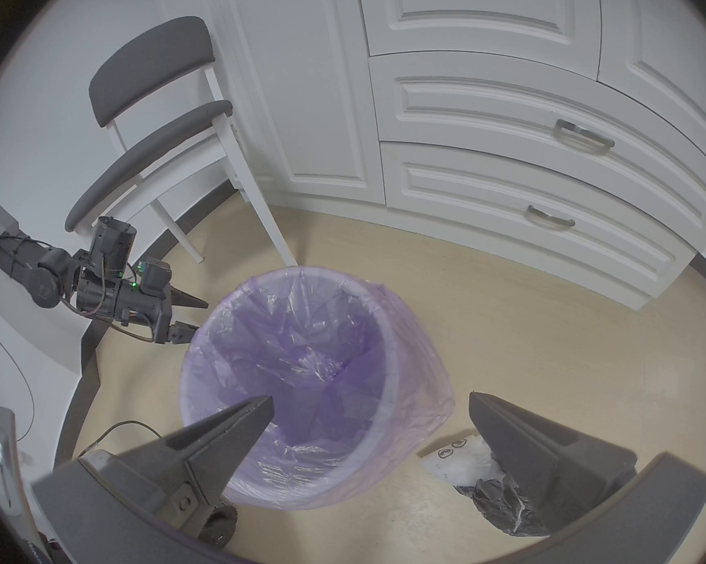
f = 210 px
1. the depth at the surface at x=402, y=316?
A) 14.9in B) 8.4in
B
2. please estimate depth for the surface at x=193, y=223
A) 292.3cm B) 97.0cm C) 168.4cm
B
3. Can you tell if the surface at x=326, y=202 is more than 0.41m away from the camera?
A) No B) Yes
B
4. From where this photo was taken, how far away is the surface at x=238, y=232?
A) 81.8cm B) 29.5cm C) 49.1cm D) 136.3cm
A
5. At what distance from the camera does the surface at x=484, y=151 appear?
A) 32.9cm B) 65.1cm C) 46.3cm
A
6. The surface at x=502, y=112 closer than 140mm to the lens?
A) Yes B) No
B
